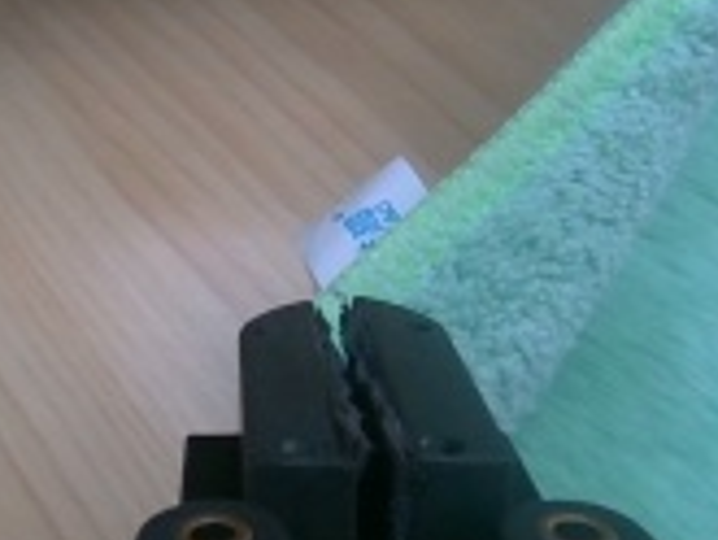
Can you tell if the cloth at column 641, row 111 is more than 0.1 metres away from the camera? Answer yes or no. Yes
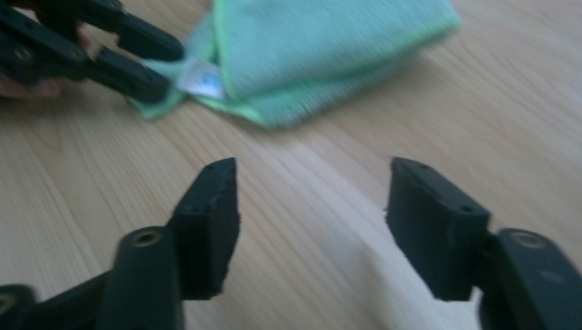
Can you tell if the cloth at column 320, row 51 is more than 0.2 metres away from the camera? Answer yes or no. No
